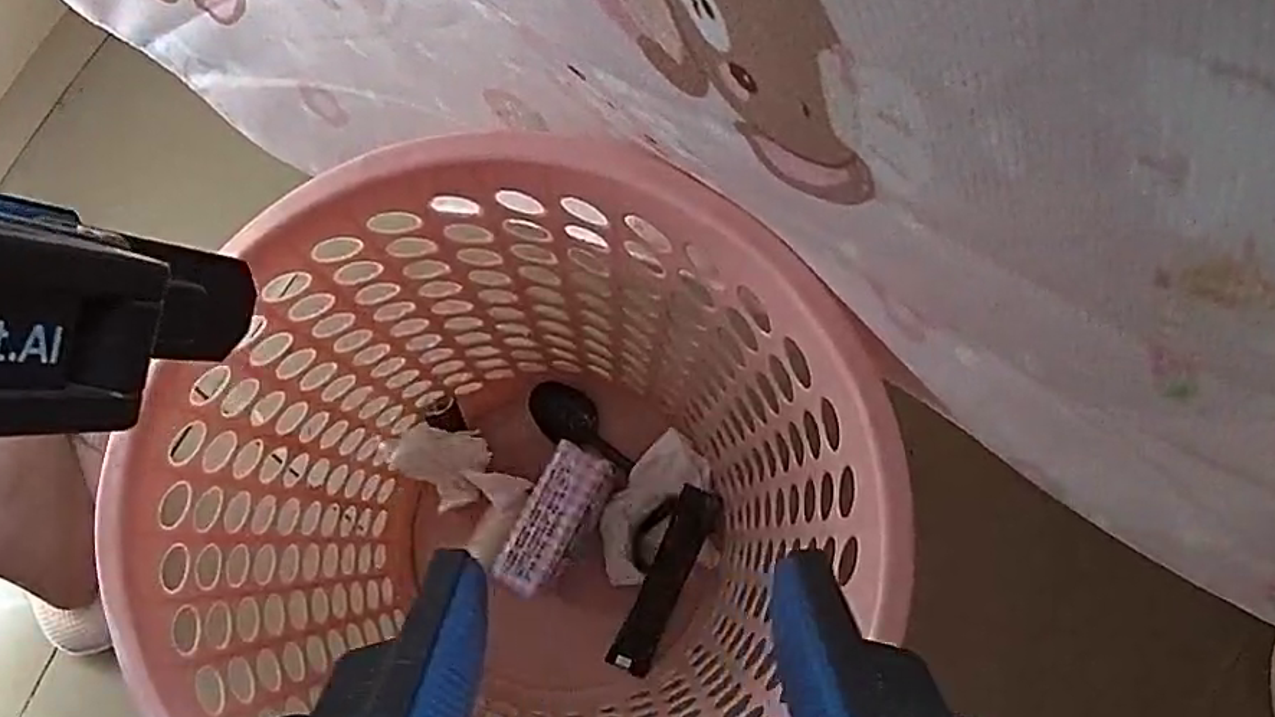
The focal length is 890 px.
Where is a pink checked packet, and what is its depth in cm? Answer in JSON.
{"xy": [550, 521], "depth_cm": 40.0}
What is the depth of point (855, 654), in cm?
9.2
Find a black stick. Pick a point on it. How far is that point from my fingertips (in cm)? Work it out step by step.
Where the fingertips would meet: pixel (638, 589), depth ≈ 12.9 cm
Black stick: pixel (665, 582), depth ≈ 43.0 cm
Ahead = object depth − fingertip depth = 43.0 − 12.9 = 30.1 cm
Right of the fingertips ≈ 1.6 cm
Down from the fingertips ≈ 8.1 cm
Total distance = √(ahead² + right² + down²) = √(30.1² + 1.6² + 8.1²) = 31.2 cm
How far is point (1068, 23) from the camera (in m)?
0.070
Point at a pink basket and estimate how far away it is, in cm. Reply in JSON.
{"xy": [288, 529], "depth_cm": 33.8}
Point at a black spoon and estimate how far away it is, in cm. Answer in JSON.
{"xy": [561, 416], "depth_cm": 45.0}
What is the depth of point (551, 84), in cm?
24.5
